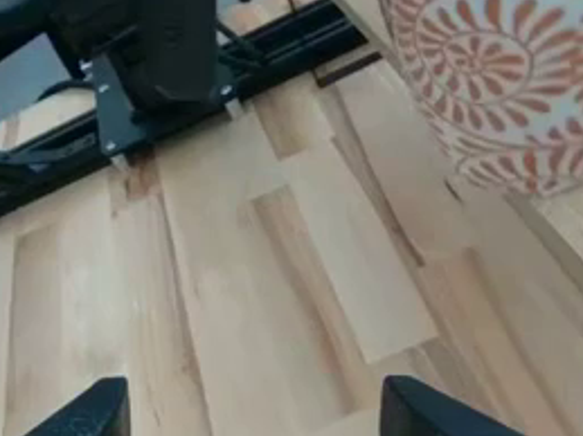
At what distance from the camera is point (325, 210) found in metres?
0.503

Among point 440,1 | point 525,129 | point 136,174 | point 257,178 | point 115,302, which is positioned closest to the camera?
point 440,1

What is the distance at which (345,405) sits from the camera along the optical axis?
0.387 meters

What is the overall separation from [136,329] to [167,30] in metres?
0.313

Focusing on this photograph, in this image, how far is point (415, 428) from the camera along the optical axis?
92 mm

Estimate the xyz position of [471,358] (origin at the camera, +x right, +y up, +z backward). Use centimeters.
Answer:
(9.1, -7.3, -38.6)

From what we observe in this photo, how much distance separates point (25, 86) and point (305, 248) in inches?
21.62

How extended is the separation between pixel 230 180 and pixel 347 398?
0.228m

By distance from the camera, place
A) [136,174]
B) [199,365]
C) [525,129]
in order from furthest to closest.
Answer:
[136,174]
[199,365]
[525,129]

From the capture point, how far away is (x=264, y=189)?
0.541 meters

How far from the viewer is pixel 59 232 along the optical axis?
0.590 meters

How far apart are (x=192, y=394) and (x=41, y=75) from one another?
1.927ft

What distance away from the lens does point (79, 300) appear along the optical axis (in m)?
0.519

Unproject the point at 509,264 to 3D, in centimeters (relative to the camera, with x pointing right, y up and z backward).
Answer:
(12.0, -2.7, -42.3)

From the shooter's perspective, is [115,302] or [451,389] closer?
[451,389]

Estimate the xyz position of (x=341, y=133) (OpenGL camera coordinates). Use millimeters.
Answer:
(34, 62, -560)

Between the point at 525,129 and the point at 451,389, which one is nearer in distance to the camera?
the point at 525,129

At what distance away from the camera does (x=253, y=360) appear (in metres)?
0.428

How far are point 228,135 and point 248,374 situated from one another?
9.70 inches

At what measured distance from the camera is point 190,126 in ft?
2.087

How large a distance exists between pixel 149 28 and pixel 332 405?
0.819ft

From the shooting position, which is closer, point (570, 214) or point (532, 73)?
point (532, 73)

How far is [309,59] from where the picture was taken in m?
0.635
